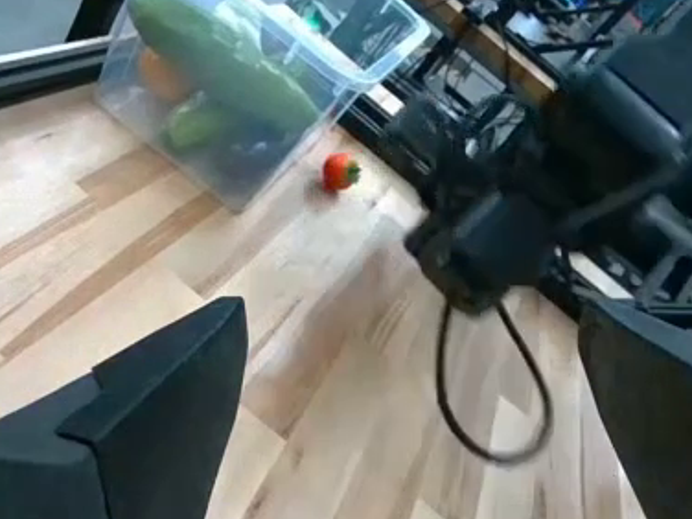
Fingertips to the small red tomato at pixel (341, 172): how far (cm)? 45.0 centimetres
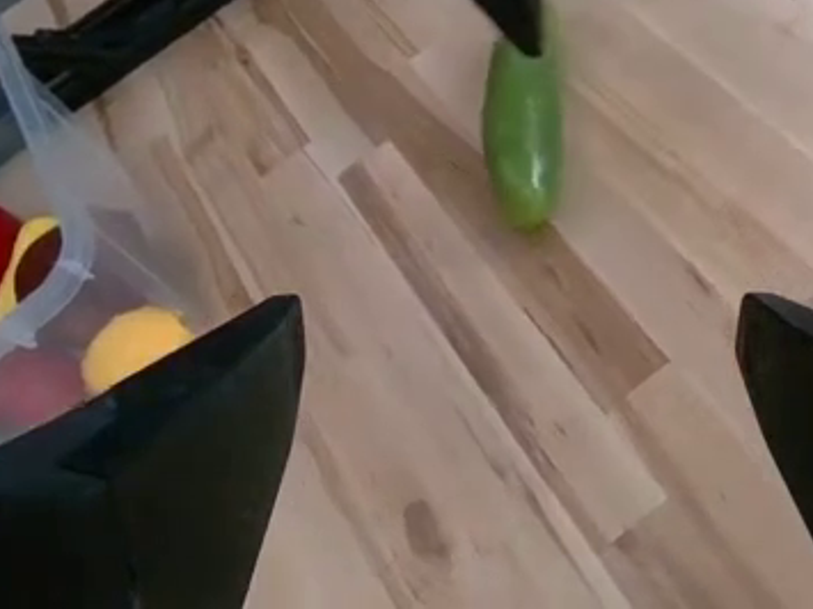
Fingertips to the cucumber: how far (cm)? 31.4 centimetres
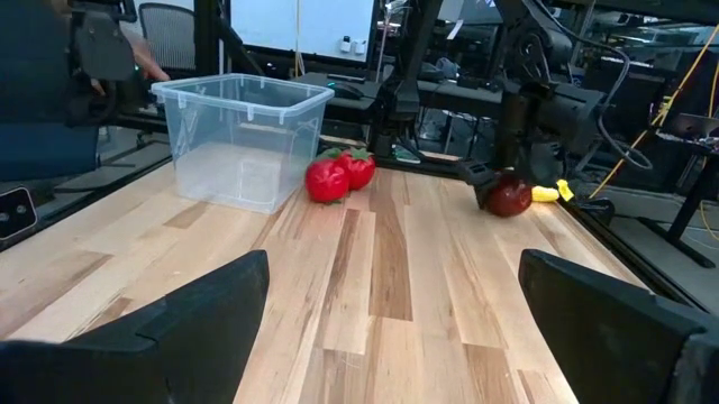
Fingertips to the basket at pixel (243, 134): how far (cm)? 38.6 centimetres
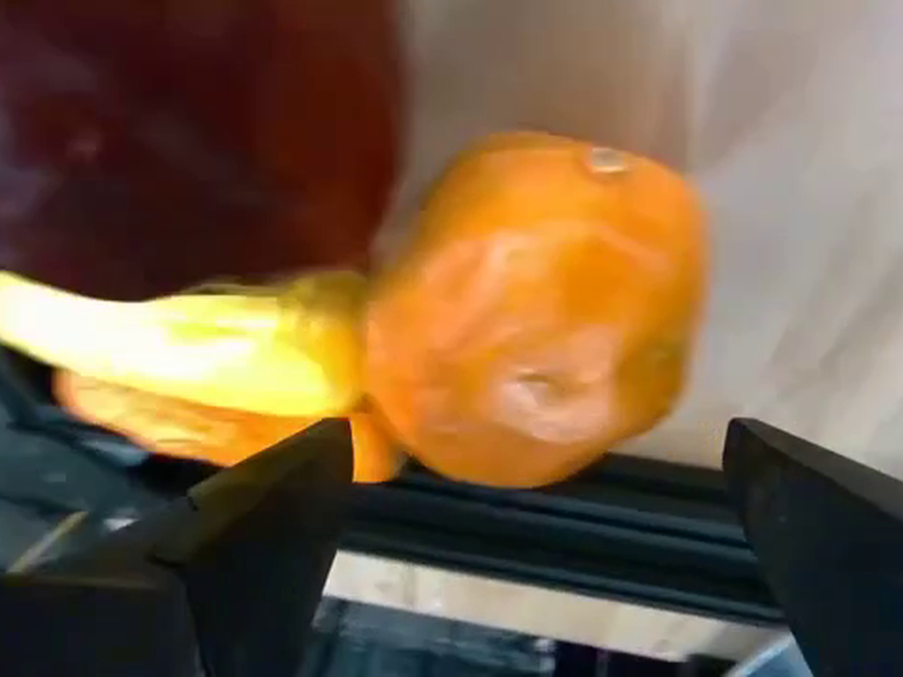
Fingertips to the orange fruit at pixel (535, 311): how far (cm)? 2.5 centimetres
